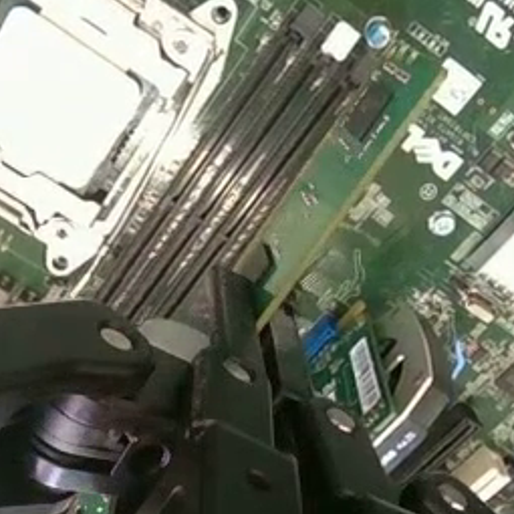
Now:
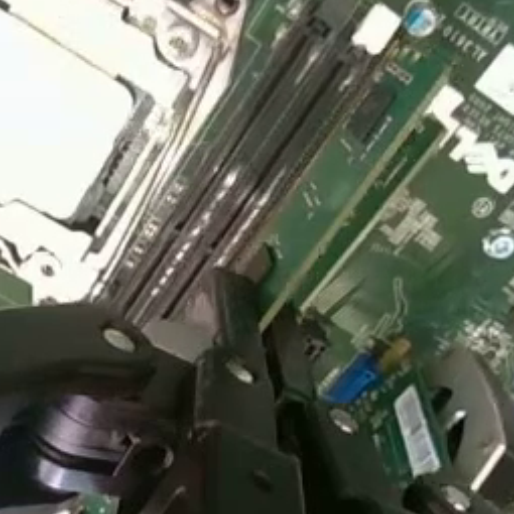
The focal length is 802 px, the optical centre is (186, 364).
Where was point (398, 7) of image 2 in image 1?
[359, 23]
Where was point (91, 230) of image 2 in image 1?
[100, 200]
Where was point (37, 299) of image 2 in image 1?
[50, 260]
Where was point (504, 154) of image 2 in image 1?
[447, 147]
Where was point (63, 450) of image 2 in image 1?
moved
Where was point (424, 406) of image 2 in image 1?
[372, 353]
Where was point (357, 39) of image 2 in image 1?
[326, 47]
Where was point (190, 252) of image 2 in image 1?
[183, 222]
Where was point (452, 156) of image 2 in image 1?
[403, 147]
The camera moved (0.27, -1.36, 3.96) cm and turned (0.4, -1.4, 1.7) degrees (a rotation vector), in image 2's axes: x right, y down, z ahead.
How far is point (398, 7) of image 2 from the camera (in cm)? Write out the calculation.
Same point in image 1: (359, 23)
Lens distortion: small
With the camera's turn undone = (359, 23) rotated by (-0.4, 1.4, -1.7) degrees = (369, 22)
Shift in x = 369 - 398 = -29 px
Pixels from centre = 369 - 186 = 183 px
Depth = (focal length · move right - pixels from centre · move ahead) / shift = (802 · 0.27 - 183 · 3.96) / (-29) = (216.54 - 724.68) / (-29) = -508.14 / (-29) = 17.5 cm
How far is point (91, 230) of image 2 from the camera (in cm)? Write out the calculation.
Same point in image 1: (100, 200)
Lens distortion: small
With the camera's turn undone = (100, 200) rotated by (-0.4, 1.4, -1.7) degrees = (115, 209)
Shift in x = 115 - 91 = 24 px
Pixels from centre = 115 - 186 = -71 px
Depth = (focal length · move right - pixels from centre · move ahead) / shift = (802 · 0.27 - (-71) · 3.96) / 24 = (216.54 - (-281.16)) / 24 = 497.7 / 24 = 20.7 cm
